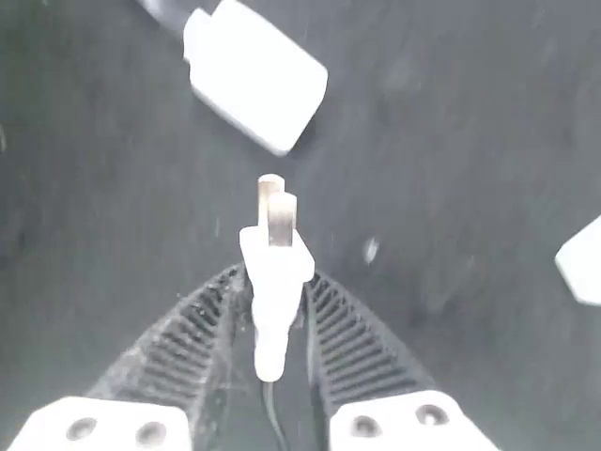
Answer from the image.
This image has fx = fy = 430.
camera range to the white two-prong plug at pixel (x=271, y=254)	11.4 centimeters
camera range to the white socket block at pixel (x=254, y=76)	16.9 centimeters
camera range to the spot at pixel (x=363, y=199)	19.3 centimeters
camera range to the spot at pixel (x=433, y=85)	20.2 centimeters
camera range to the spot at pixel (x=330, y=347)	9.5 centimeters
camera range to the spot at pixel (x=554, y=265)	21.4 centimeters
which nearer the spot at pixel (x=485, y=136) vs the spot at pixel (x=101, y=114)	The spot at pixel (x=101, y=114)
viewer distance to the spot at pixel (x=152, y=114)	17.6 centimeters
